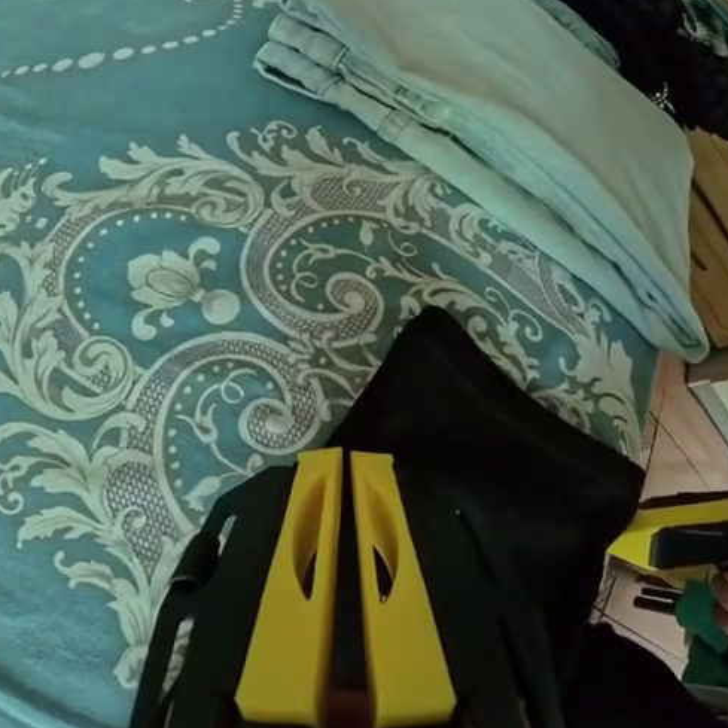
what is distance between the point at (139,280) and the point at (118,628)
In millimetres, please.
~170 millimetres.
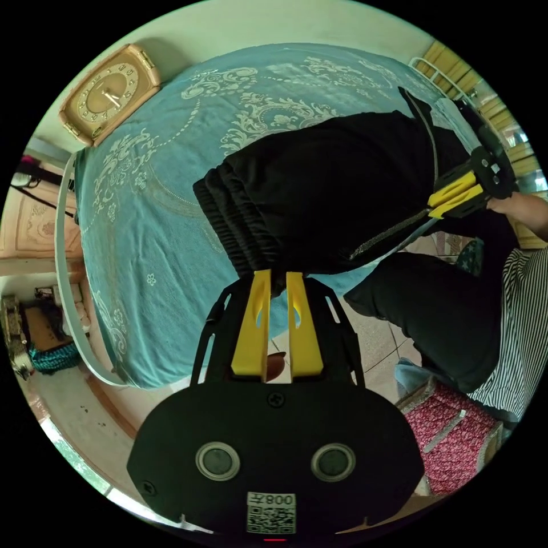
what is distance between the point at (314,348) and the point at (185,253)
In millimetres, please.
~278 millimetres.
